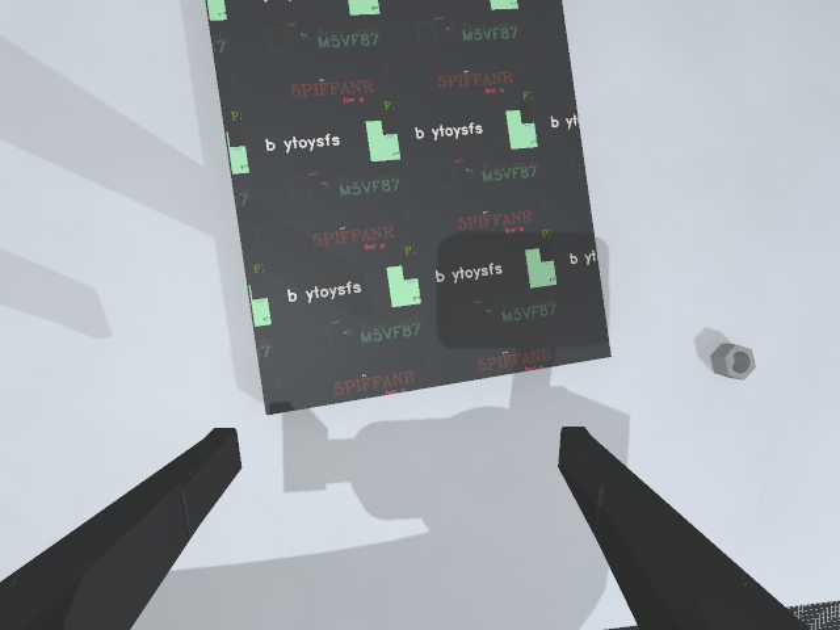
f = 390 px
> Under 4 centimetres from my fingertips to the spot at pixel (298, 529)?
No
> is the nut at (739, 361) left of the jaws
No
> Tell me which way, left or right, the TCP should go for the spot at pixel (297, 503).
Left
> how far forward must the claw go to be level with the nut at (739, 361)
7.8 centimetres
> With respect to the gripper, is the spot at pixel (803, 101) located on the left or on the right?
Right
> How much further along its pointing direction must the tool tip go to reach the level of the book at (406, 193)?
6.5 centimetres
